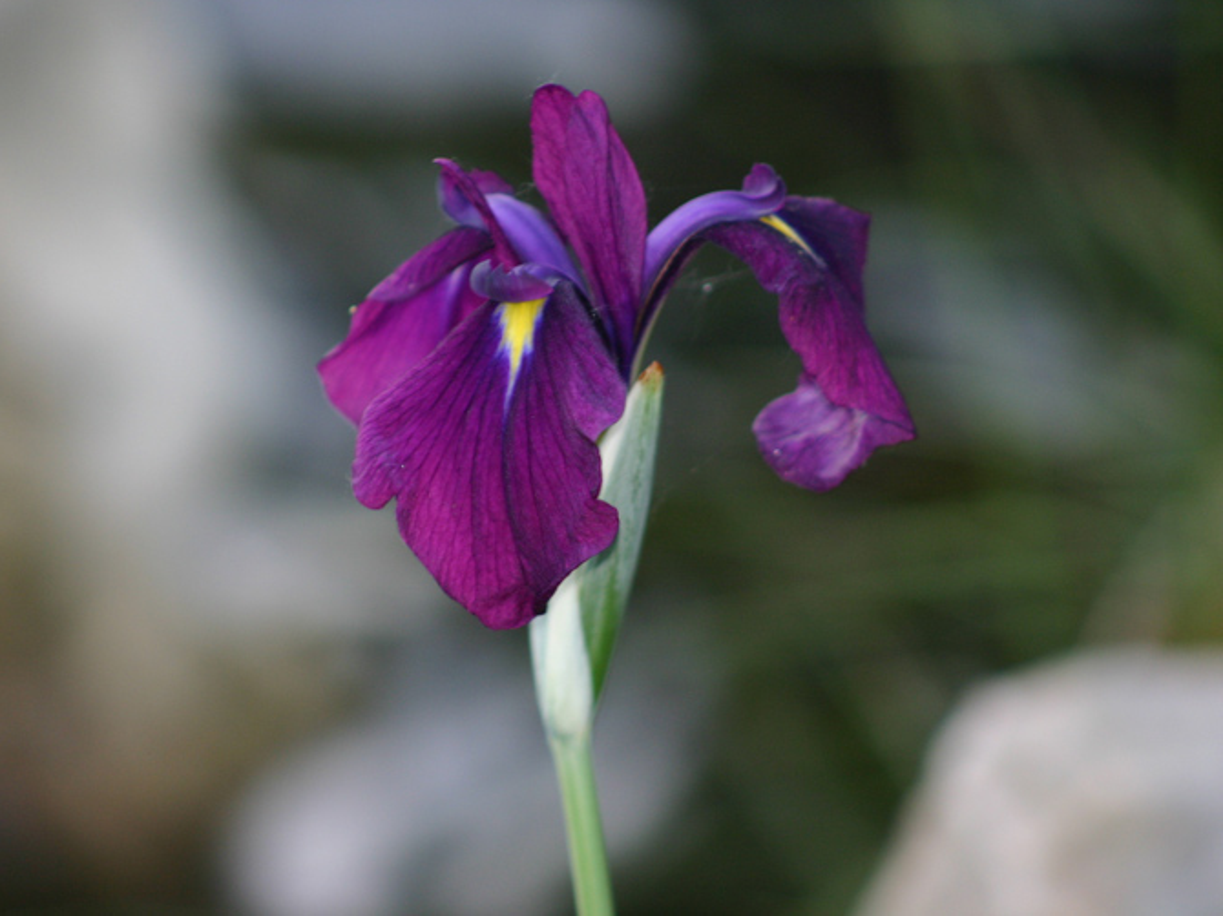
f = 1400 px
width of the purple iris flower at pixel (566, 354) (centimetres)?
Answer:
8.8 centimetres
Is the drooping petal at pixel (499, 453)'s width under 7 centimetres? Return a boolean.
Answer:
true
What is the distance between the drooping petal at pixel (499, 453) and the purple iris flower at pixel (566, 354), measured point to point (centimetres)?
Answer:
1.8 centimetres
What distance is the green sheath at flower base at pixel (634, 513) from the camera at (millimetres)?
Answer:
228 millimetres
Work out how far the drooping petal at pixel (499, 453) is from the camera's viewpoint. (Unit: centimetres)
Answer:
20.6 centimetres
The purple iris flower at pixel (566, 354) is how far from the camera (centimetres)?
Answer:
21.0 centimetres
